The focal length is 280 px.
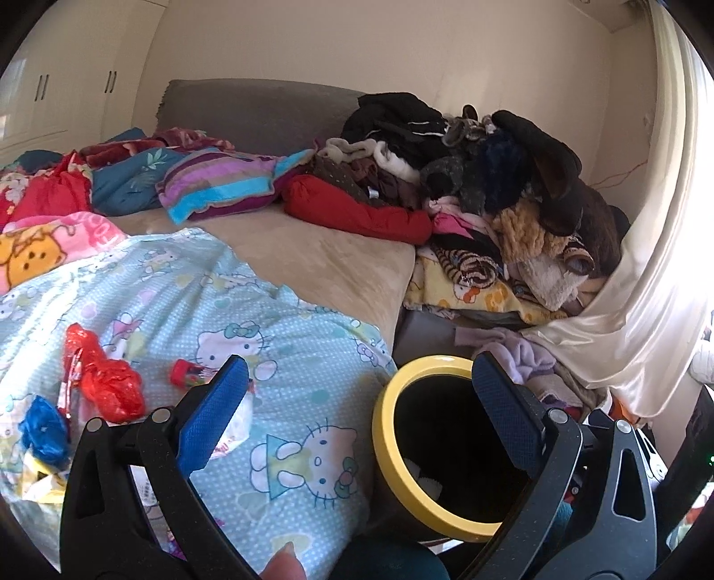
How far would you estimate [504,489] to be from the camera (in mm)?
285

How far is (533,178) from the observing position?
2.476ft

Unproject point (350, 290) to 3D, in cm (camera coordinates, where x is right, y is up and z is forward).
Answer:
(-1.3, -1.2, 54.9)

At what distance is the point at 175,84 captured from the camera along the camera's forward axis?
1376mm

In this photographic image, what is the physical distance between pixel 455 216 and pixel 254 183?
68.5 centimetres

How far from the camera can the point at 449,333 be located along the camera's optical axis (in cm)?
89.6

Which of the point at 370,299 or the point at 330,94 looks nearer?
the point at 370,299

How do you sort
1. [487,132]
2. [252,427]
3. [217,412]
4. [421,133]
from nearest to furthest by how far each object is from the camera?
[217,412] < [252,427] < [487,132] < [421,133]

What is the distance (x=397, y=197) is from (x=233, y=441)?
3.134 ft

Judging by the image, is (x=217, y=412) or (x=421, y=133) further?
(x=421, y=133)

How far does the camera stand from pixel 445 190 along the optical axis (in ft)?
2.876

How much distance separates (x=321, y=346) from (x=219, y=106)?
5.995 ft

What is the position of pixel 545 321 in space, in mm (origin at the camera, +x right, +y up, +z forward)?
(692, -135, 833)

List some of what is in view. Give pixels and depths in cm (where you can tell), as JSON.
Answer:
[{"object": "blue cartoon blanket", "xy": [286, 339], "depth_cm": 35.6}, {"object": "white wrapper", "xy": [234, 417]}, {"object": "blue scrap", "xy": [43, 426]}, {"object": "small red tube", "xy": [190, 373], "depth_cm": 24.1}, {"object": "red crumpled bag", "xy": [105, 379]}]

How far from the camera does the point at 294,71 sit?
4.624 ft

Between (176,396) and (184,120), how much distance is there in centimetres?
202.8

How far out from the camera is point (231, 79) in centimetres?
140.2

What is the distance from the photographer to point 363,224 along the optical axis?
85.8 centimetres
